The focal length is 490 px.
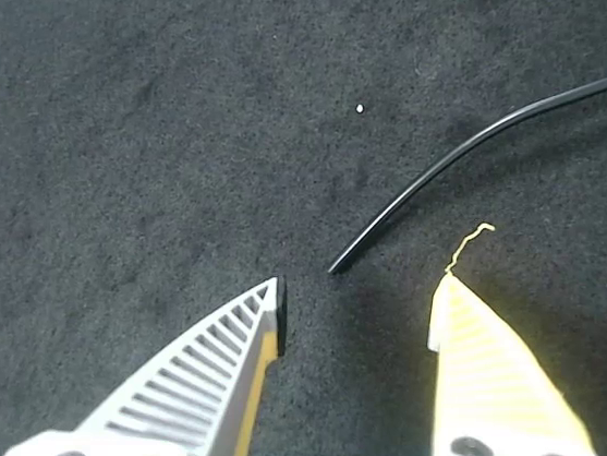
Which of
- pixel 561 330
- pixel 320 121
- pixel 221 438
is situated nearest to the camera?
pixel 221 438

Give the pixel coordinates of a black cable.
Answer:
[339, 263]

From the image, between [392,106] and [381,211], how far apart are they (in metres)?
0.03

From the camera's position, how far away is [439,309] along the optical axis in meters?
0.11

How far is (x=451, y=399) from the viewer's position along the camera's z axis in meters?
0.09

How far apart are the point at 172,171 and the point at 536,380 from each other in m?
0.12

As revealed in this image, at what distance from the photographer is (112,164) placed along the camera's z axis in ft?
0.54

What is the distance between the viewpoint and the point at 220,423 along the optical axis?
0.08 m

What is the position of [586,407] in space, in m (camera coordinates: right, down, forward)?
(0.070, 0.045, 0.125)

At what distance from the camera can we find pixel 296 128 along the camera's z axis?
15.1 cm

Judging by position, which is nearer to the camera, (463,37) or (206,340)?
(206,340)

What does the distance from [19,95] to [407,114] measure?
13.7cm

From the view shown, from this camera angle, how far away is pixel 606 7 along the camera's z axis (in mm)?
134

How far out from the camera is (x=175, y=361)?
0.308 ft

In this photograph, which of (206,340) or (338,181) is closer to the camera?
(206,340)

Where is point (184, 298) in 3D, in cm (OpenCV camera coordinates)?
(-3.6, 2.2, 15.3)

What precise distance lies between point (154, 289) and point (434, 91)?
0.341ft

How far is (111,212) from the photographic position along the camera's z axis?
0.535ft
